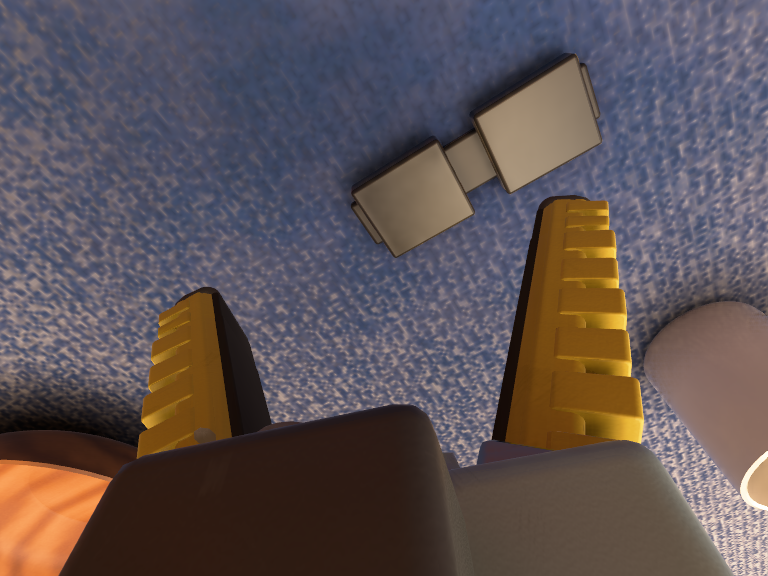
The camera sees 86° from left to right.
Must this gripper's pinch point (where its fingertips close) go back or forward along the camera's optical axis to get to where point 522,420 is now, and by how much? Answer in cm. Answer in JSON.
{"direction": "back", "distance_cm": 7.5}

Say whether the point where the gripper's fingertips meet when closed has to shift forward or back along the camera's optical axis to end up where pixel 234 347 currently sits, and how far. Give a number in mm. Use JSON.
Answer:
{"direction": "back", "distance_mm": 23}

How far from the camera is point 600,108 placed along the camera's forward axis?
0.20 meters

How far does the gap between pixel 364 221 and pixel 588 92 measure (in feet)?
0.41

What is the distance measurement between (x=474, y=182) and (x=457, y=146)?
0.070 ft

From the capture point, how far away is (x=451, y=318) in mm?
268

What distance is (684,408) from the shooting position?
25.5 cm

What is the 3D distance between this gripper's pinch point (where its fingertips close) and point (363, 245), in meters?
0.10

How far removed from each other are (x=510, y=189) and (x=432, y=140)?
0.156 feet

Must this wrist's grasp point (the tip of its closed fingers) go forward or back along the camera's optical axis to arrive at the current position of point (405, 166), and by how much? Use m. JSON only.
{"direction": "forward", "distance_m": 0.056}

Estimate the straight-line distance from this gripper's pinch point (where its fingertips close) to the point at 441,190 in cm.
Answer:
8.4

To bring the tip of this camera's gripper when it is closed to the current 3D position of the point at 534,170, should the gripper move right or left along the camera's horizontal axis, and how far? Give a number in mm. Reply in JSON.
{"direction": "right", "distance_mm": 76}

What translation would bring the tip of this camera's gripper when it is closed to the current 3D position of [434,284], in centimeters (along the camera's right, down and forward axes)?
(3.3, 0.1, 11.1)

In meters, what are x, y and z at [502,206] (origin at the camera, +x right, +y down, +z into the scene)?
(0.066, -0.045, 0.229)

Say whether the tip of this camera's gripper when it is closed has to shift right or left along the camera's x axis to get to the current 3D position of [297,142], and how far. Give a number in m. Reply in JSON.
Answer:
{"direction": "left", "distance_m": 0.041}

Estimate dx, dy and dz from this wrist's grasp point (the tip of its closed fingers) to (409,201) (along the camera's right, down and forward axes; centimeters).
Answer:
(1.5, -4.1, 6.6)

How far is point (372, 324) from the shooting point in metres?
0.27

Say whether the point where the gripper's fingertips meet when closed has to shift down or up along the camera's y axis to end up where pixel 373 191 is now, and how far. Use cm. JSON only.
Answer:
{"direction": "up", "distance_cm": 4.5}

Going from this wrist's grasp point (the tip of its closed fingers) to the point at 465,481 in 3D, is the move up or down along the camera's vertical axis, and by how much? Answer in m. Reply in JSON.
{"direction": "down", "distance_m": 0.027}

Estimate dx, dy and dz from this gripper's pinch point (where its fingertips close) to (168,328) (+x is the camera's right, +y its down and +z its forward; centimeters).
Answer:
(-6.3, 1.5, -1.9)
